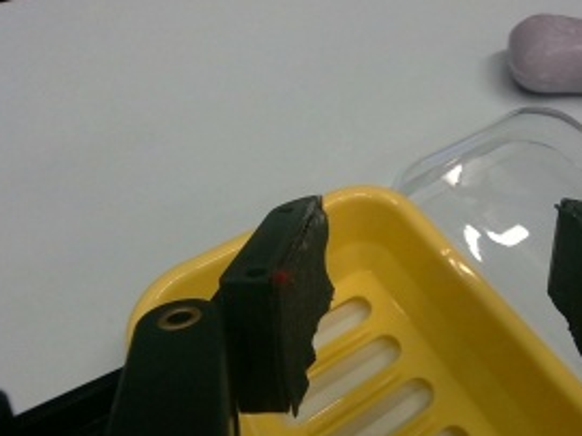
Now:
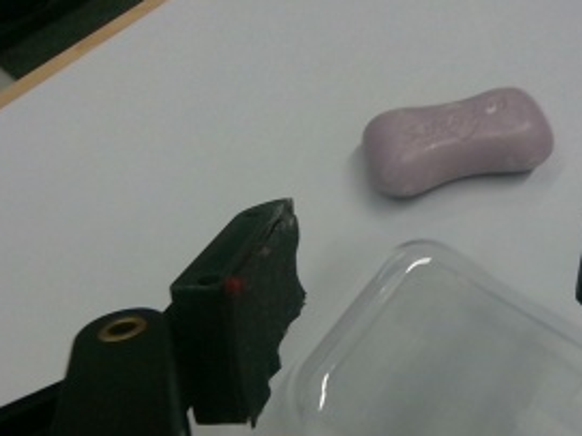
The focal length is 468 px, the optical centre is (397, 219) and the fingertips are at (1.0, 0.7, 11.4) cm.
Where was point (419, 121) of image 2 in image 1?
[571, 25]
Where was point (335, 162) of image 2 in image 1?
[476, 58]
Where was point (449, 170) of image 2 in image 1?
out of view
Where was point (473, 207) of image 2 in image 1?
out of view
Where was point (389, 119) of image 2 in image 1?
[543, 18]
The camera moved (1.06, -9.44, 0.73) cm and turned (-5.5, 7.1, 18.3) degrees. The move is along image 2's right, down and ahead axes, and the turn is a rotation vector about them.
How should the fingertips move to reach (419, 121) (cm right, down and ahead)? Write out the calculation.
Same point in image 1: (571, 25)
Lens distortion: small
With the camera's turn undone = (571, 25) rotated by (5.5, -7.1, -18.3) degrees = (438, -60)
Parallax in y = -60 − 121 = -181 px
Pixels from centre = -60 − 219 = -279 px
Depth = (focal length × move down − pixels from centre × move ahead) ÷ parallax = (468 × (-9.44) − (-279) × 0.73) ÷ (-181) = (-4417.92 − (-203.67)) ÷ (-181) = -4214.25 ÷ (-181) = 23.3 cm
Right of the camera = (x − centre x) × depth ÷ focal length = (419 − 397) × 23.3 ÷ 468 = 1.1 cm
Down from the camera = (y − centre y) × depth ÷ focal length = (121 − 219) × 23.3 ÷ 468 = -4.9 cm
From the fingertips = (right, down, depth) − fingertips = (1.1, -4.9, 23.3) − (1.0, 0.7, 11.4) = (0.1, -5.6, 11.9) cm
If I closed now, would that point be between the fingertips? no
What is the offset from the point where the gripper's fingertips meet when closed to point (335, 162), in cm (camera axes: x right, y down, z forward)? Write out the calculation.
Same point in image 1: (476, 58)
Lens distortion: small
With the camera's turn undone = (476, 58) rotated by (5.5, -7.1, -18.3) degrees = (357, 0)
Parallax in y = 0 − 162 = -162 px
Pixels from centre = 0 − 219 = -219 px
Depth = (focal length × move down − pixels from centre × move ahead) ÷ parallax = (468 × (-9.44) − (-219) × 0.73) ÷ (-162) = (-4417.92 − (-159.87)) ÷ (-162) = -4258.05 ÷ (-162) = 26.3 cm
Right of the camera = (x − centre x) × depth ÷ focal length = (335 − 397) × 26.3 ÷ 468 = -3.5 cm
Down from the camera = (y − centre y) × depth ÷ focal length = (162 − 219) × 26.3 ÷ 468 = -3.2 cm
From the fingertips = (right, down, depth) − fingertips = (-3.5, -3.2, 26.3) − (1.0, 0.7, 11.4) = (-4.5, -3.9, 14.9) cm
If I closed now, would that point be between the fingertips? no
